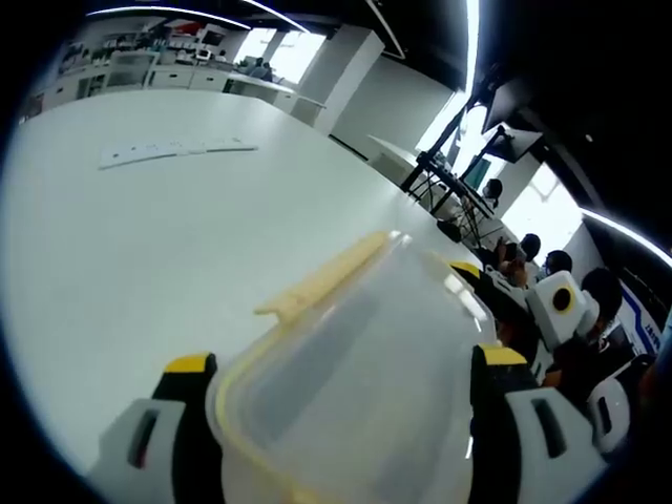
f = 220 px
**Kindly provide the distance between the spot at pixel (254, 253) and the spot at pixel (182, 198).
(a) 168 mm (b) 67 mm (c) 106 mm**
c

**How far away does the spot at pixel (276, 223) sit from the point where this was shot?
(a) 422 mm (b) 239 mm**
b

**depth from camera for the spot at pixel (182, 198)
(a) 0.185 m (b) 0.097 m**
a

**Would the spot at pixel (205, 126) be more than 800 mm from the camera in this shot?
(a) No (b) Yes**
a

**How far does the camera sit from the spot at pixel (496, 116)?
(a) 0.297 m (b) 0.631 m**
b

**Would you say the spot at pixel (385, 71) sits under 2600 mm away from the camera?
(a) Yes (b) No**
b

